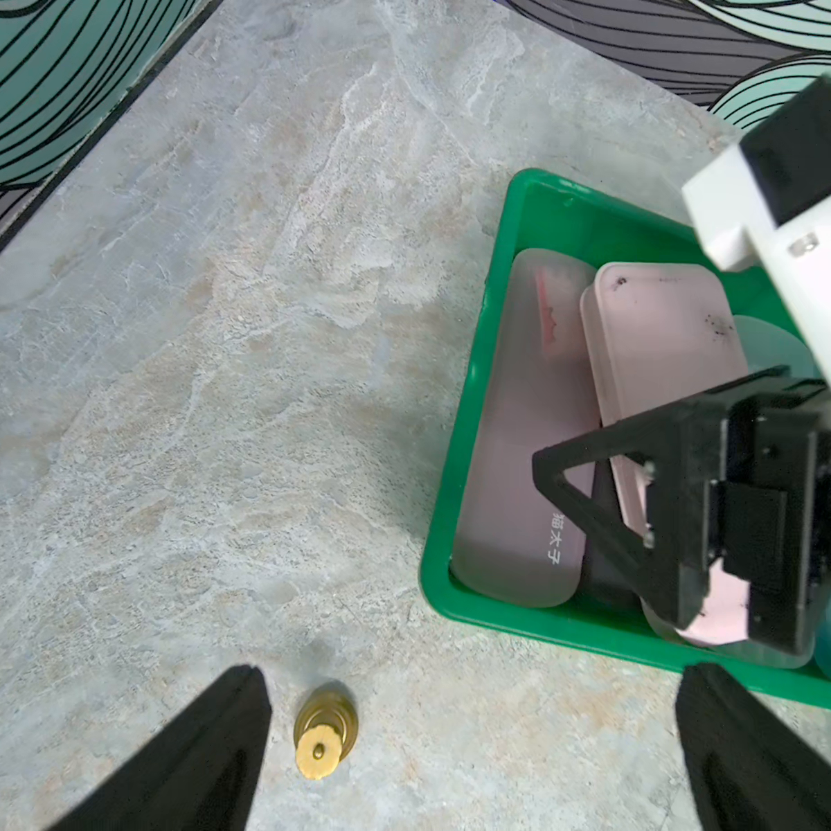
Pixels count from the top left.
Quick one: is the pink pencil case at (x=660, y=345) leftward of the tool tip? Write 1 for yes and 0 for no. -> 0
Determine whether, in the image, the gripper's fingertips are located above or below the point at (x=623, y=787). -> The gripper's fingertips appear above the point at (x=623, y=787) in the image.
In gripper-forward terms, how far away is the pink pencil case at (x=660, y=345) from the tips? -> The forward offset of the pink pencil case at (x=660, y=345) from the gripper's fingertips along the tool axis is 20.0 cm.
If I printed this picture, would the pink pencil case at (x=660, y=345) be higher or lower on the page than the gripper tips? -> In the picture, the pink pencil case at (x=660, y=345) appears higher than the gripper tips.
